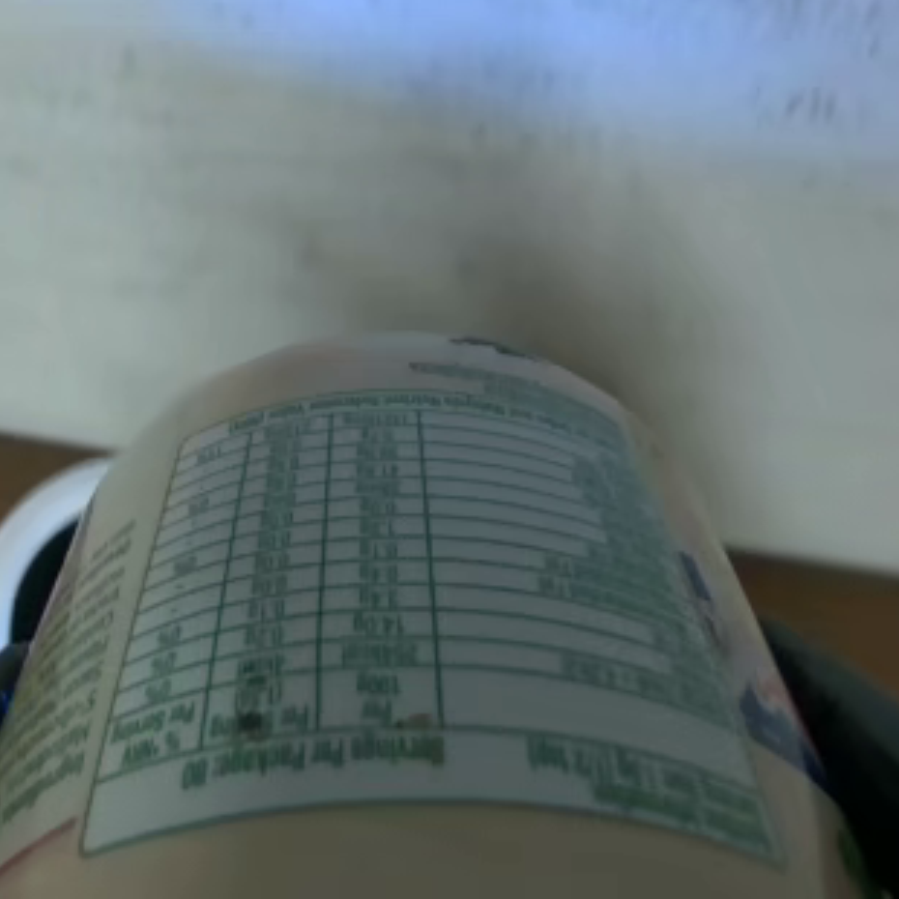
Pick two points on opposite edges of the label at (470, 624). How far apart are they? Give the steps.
Physical size ~ 4.4 cm
Opposite edges: (130, 622), (702, 627)
Size in the image = sqrt((702 - 130)**2 + (627 - 622)**2) = 572 px
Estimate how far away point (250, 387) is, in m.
0.091
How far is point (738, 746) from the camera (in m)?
0.064
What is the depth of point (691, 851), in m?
0.055
